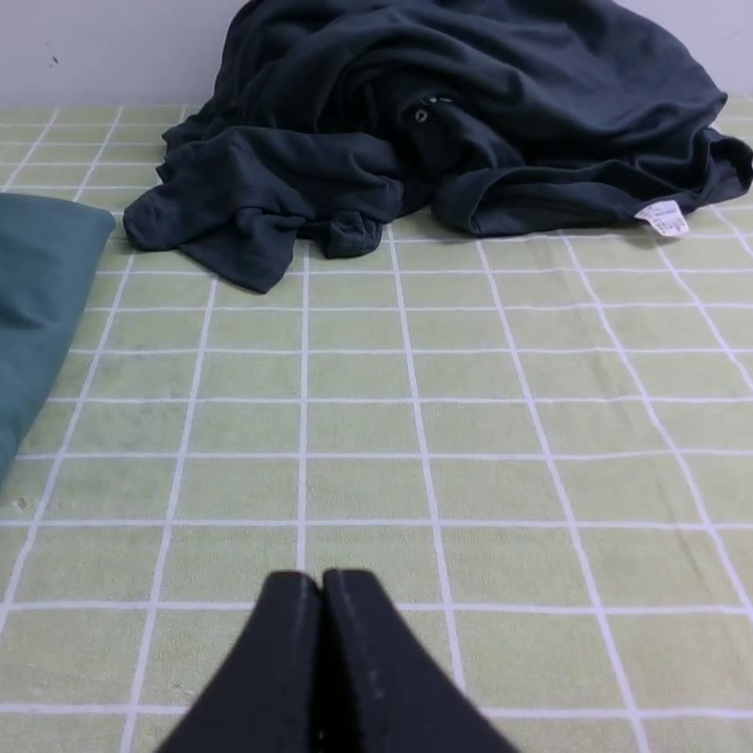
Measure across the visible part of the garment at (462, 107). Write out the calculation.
True size ~ 32.0 cm
Edge pixels: (158, 165), (698, 63)
Size in the image = sqrt((698 - 158)**2 + (165 - 63)**2) = 550 px
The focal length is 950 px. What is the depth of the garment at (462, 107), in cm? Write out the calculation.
Distance = focal length * true size / size in the image = 950 * 32.0 / 550 = 55.3 cm
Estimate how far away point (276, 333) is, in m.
0.448
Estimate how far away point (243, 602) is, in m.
0.312
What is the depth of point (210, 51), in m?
0.709
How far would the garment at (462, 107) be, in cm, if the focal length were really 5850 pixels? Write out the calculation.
Distance = focal length * true size / size in the image = 5850 * 32.0 / 550 = 340.4 cm
